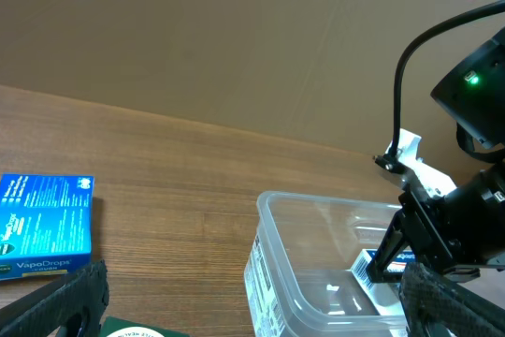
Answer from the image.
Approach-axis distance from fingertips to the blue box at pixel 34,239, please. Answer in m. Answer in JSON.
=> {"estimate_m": 0.126}
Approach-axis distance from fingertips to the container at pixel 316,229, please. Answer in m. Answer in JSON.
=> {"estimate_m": 0.184}
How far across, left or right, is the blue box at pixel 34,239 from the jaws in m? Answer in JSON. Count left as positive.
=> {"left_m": 0.182}
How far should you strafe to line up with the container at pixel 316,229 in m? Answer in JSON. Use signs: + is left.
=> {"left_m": -0.064}
